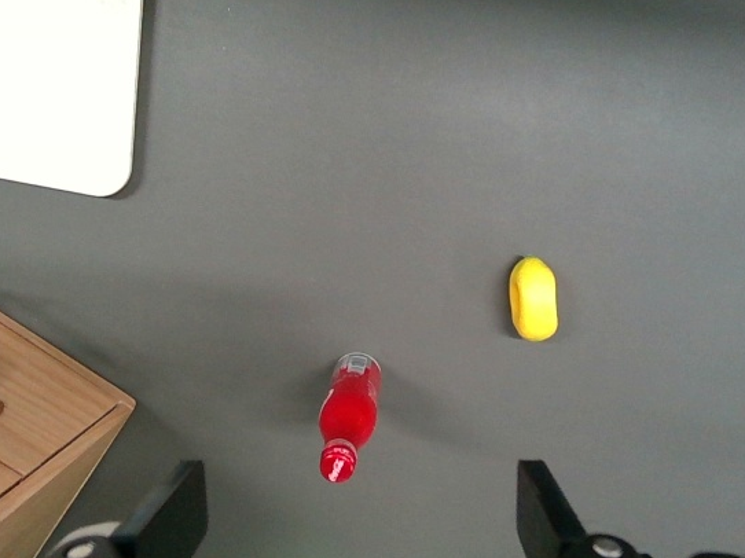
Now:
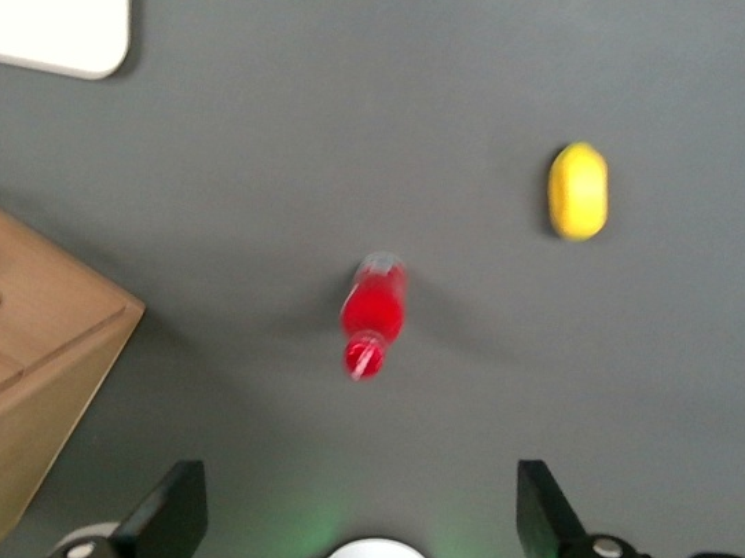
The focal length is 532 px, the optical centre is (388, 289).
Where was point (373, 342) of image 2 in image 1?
[344, 453]
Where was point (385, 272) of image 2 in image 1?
[359, 375]
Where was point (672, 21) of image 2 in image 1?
[609, 152]
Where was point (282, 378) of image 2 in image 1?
[265, 468]
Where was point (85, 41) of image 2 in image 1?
[91, 168]
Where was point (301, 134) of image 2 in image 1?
[284, 246]
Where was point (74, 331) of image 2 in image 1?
[70, 434]
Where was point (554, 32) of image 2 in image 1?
[507, 161]
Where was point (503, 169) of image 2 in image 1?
[467, 277]
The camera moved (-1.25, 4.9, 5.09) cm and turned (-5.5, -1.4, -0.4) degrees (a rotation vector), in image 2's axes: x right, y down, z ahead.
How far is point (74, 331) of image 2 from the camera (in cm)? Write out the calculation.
Match in image 1: (70, 434)
Lens distortion: small
Corrected for the turn = (70, 434) rotated by (5.5, 1.4, 0.4) degrees = (93, 377)
Disparity in y = 377 - 331 = 46 px
Pixels from centre = 377 - 289 = 88 px
Depth = (focal length · move down - pixels from centre · move ahead) / disparity = (532 · 4.9 - 88 · 5.09) / 46 = (2606.8 - 447.92) / 46 = 2158.88 / 46 = 46.9 cm
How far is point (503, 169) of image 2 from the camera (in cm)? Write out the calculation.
Match in image 1: (467, 277)
Lens distortion: small
Corrected for the turn = (467, 277) rotated by (5.5, 1.4, 0.4) degrees = (481, 226)
Disparity in y = 226 - 169 = 57 px
Pixels from centre = 226 - 289 = -63 px
Depth = (focal length · move down - pixels from centre · move ahead) / disparity = (532 · 4.9 - (-63) · 5.09) / 57 = (2606.8 - (-320.67)) / 57 = 2927.47 / 57 = 51.4 cm
